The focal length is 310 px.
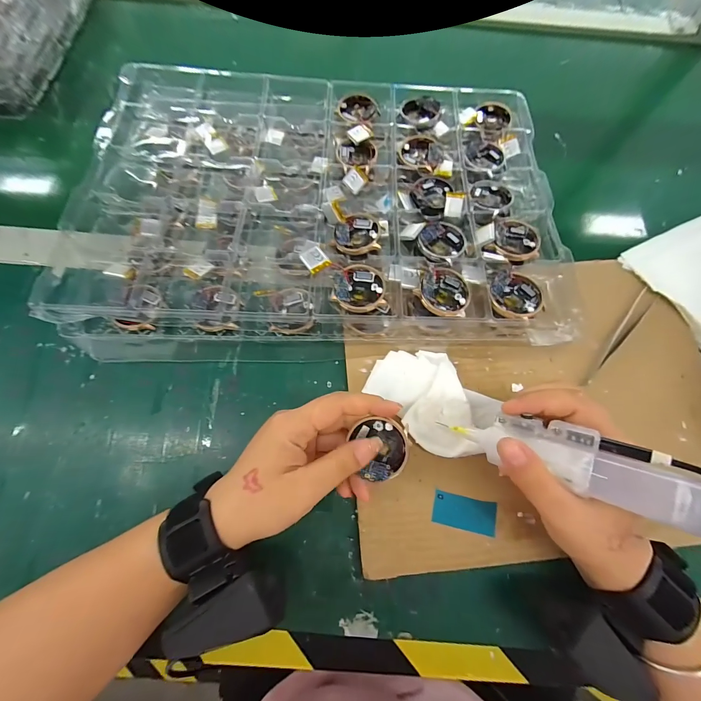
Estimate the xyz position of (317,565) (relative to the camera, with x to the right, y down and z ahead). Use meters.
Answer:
(-0.025, 0.165, 0.237)

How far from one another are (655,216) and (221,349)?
90.3cm

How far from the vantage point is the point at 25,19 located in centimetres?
35.1

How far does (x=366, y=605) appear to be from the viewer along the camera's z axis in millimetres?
229

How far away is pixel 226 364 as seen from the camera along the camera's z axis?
28.0 cm

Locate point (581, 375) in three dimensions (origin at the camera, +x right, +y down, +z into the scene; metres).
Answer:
(0.202, 0.022, 0.269)

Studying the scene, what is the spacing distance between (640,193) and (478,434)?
77.6cm

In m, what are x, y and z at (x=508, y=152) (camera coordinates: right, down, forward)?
(0.174, -0.218, 0.339)

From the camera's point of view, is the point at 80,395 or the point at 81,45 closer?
the point at 80,395

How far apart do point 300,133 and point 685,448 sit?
1.608 ft

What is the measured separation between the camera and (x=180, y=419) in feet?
0.87

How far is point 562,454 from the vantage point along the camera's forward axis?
0.18 m

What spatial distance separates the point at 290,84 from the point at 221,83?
81 millimetres

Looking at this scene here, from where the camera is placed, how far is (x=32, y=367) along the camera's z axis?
0.905 feet

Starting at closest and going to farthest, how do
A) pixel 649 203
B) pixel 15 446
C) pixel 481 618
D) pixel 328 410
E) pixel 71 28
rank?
pixel 328 410 < pixel 481 618 < pixel 15 446 < pixel 71 28 < pixel 649 203

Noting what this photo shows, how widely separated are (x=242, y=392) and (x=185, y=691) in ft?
3.41

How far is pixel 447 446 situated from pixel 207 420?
20.1 centimetres

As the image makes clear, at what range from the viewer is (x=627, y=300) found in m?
0.29

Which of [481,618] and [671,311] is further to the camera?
[671,311]

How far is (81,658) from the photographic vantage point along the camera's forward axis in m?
0.18

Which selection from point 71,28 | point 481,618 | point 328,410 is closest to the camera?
point 328,410

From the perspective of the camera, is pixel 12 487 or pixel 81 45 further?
pixel 81 45

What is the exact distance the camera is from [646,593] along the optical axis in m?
0.18
